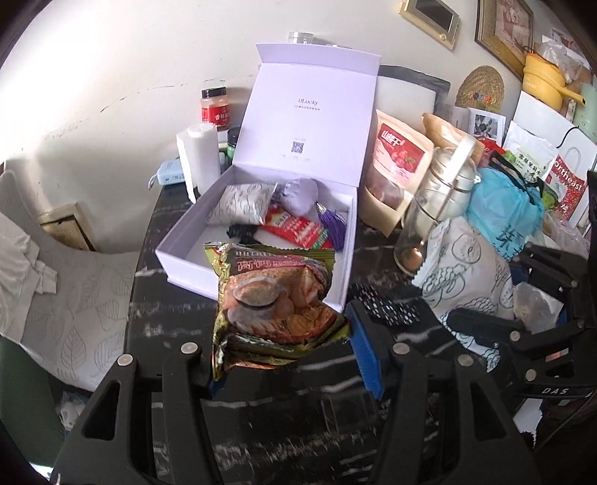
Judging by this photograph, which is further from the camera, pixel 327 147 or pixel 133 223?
pixel 133 223

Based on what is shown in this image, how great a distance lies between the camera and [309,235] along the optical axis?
0.386m

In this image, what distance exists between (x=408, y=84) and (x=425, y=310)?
0.443m

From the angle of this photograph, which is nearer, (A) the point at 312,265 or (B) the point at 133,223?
(A) the point at 312,265

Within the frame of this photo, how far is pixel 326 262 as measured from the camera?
0.420 ft

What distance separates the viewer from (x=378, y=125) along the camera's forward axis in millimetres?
387

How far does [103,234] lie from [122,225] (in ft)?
0.423

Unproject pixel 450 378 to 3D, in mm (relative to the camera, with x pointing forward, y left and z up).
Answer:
(58, -55, -49)

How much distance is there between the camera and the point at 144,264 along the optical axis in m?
0.332

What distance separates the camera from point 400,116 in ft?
1.237

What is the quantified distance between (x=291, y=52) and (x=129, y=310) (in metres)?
0.558

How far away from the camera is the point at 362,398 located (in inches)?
8.82

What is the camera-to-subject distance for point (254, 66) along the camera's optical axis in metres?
0.495

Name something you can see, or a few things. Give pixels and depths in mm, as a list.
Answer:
- jar (215, 108): 500 mm
- lilac pouch (299, 194): 399 mm
- paper roll (198, 157): 393 mm
- red-label pouch (396, 164): 346 mm
- red packet (299, 230): 393 mm
- black dotted scrunchie (388, 306): 289 mm

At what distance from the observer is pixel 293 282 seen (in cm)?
9.8

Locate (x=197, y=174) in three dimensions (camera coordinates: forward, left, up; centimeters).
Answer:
(42.2, 20.0, 13.9)

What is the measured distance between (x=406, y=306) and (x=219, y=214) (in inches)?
13.49

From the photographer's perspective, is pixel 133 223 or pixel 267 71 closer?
pixel 267 71
